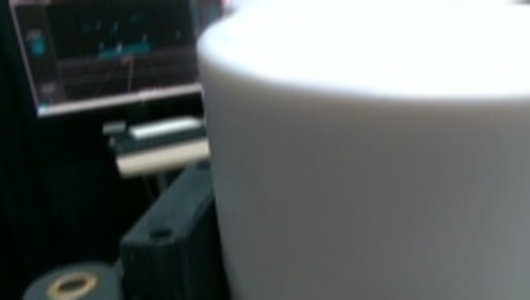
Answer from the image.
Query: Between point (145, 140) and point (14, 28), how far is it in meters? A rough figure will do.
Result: About 0.6 m
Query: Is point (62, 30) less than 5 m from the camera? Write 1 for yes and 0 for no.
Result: 1
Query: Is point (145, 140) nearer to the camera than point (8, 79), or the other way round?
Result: Point (145, 140)
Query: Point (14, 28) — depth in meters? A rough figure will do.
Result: About 1.9 m
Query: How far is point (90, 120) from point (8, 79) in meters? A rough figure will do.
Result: About 0.3 m
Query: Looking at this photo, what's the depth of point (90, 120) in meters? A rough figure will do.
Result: About 2.3 m
